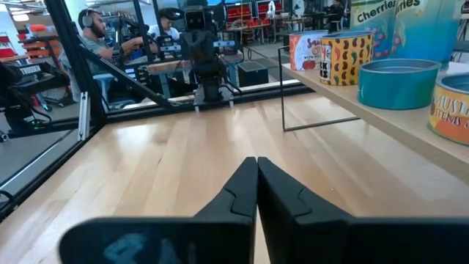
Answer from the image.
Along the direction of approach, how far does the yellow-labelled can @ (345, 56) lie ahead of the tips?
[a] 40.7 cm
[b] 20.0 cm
[b] 20.0 cm
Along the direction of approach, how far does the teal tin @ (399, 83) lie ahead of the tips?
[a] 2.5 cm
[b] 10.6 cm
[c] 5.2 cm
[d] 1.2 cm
[b] 10.6 cm
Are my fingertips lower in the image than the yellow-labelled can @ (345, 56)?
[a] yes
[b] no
[a] yes
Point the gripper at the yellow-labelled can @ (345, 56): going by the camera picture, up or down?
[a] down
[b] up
[b] up
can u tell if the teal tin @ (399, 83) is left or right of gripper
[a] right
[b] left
[a] right
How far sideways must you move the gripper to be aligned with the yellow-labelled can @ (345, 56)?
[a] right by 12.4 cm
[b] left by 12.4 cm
[a] right by 12.4 cm
